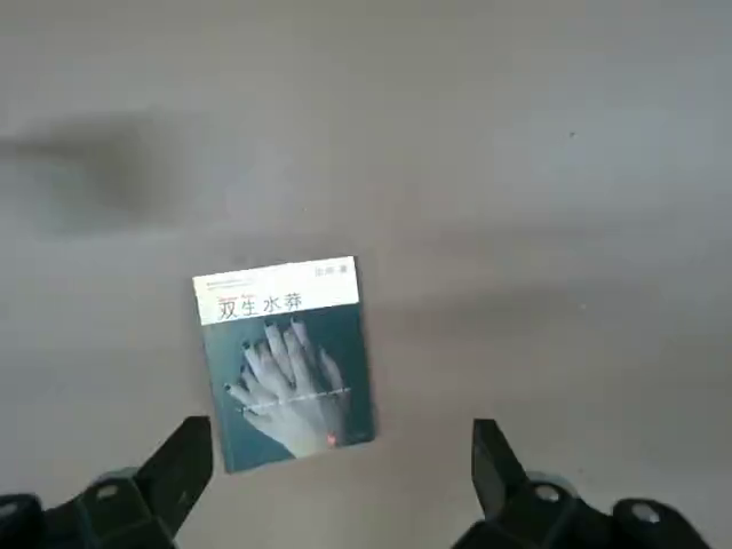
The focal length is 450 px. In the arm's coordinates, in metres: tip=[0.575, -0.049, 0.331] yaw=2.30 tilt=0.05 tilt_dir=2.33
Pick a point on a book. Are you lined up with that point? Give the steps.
Book: at (280, 325)
Spot straight below the gripper: (349, 291)
Gap right in the picture ≈ -0.073 m
Gap up in the picture ≈ -0.035 m
Picture right, in the arm's axes = (cos(yaw), sin(yaw)) = (cos(2.30), sin(2.30)) = (-0.666, 0.746)
Picture up, in the arm's axes = (-sin(yaw), cos(yaw)) = (-0.746, -0.666)
Move = gap right × picture right + gap up × picture up = -0.073 × (-0.666, 0.746) + (-0.035) × (-0.746, -0.666) = (0.075, -0.031) m
Target = tip + move = (0.575, -0.049) + (0.075, -0.031) = (0.650, -0.080) m
Length of the move = √(0.075² + (-0.031)²) = 0.081 m
Lined up (within 0.02 m)? 0.081 ≥ 0.02, so no
